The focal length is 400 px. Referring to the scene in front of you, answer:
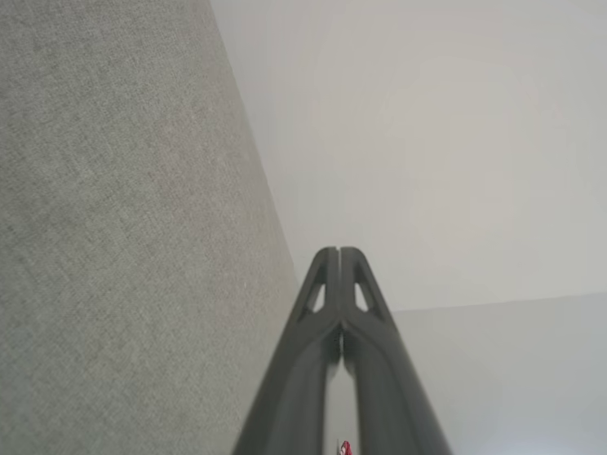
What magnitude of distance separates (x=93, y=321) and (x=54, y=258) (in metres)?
0.035

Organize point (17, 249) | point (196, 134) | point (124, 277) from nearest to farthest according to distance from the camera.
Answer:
point (17, 249), point (124, 277), point (196, 134)

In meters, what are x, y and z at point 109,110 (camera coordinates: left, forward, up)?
(0.098, 0.207, 0.060)

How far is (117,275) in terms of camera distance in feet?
0.669

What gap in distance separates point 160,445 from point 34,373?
0.293 feet

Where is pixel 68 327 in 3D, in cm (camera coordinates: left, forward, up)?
(9.6, 17.7, -4.1)

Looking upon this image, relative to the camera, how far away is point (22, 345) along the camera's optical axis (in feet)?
0.524

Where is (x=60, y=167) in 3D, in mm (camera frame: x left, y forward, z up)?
(103, 177, 26)

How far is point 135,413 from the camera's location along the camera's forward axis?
0.687 feet

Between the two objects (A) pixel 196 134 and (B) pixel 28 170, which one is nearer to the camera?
(B) pixel 28 170

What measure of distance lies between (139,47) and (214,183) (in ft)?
0.351

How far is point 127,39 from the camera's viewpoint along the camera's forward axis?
0.227 metres

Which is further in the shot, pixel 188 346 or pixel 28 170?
pixel 188 346

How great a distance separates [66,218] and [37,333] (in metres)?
0.047

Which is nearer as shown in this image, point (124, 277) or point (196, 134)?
point (124, 277)

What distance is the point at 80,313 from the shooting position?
0.600ft

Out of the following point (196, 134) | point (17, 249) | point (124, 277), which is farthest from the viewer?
point (196, 134)

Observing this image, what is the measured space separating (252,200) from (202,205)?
10.7 centimetres

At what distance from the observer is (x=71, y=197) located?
181 mm

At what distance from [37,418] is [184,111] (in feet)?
0.629

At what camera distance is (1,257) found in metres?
0.153

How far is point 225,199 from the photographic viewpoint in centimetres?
32.8

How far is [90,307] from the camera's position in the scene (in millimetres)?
187
